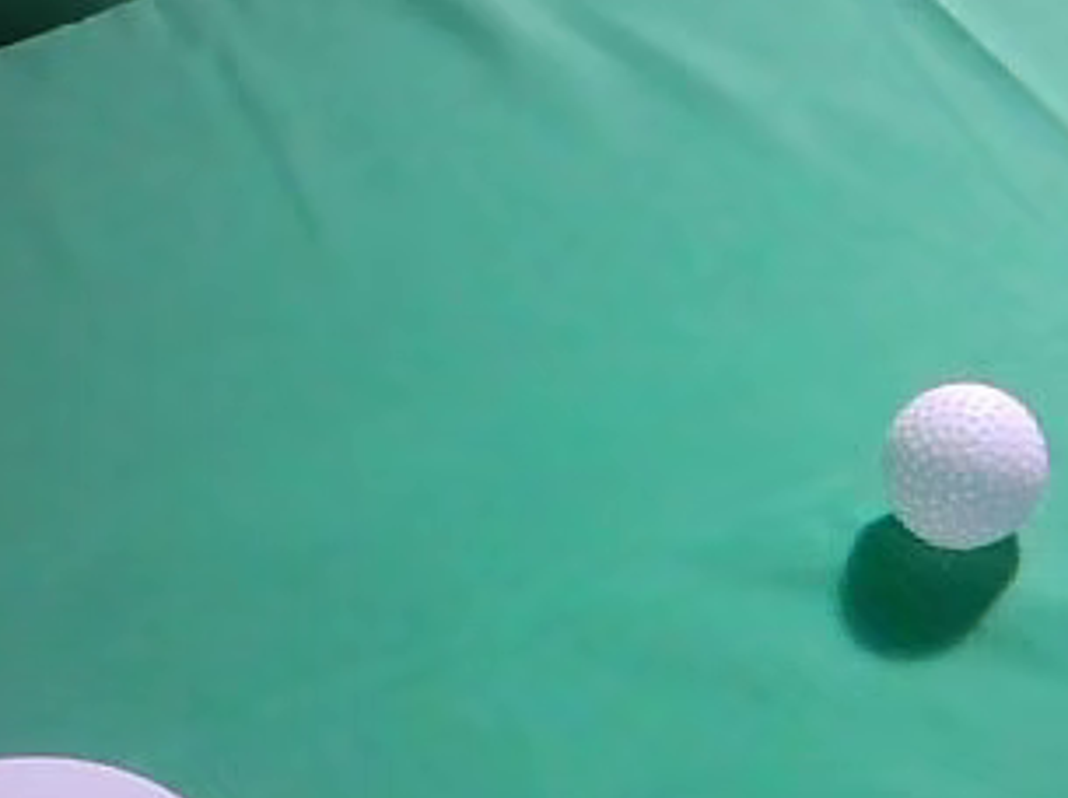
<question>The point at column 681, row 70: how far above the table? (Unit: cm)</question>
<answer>0.0 cm</answer>
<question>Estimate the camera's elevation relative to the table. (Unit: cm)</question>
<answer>32.2 cm</answer>
